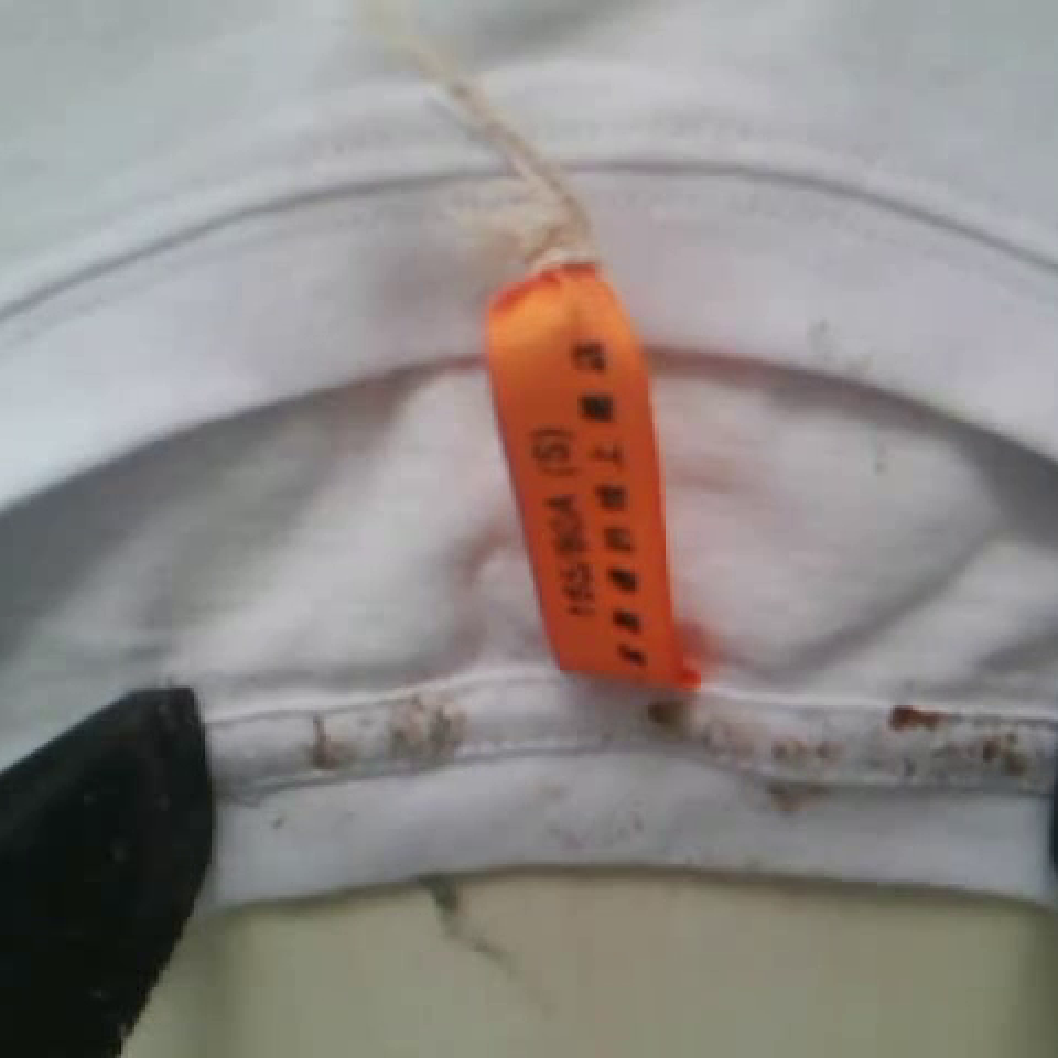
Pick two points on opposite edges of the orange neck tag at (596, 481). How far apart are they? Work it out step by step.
Real span ≈ 1.4 cm
Opposite edges: (514, 496), (662, 470)
Span in pixels = sqrt((662 - 514)^2 + (496 - 470)^2) = 150 px
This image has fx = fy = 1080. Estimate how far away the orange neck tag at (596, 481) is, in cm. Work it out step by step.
Distance from the camera = focal length * real span / span in pixels = 1080 * 1.4 / 150 = 10.1 cm
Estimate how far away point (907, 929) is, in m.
0.132
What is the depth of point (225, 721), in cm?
12.2
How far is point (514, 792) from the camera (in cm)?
12.6
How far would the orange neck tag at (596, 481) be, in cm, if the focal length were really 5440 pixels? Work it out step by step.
Distance from the camera = focal length * real span / span in pixels = 5440 * 1.4 / 150 = 50.8 cm
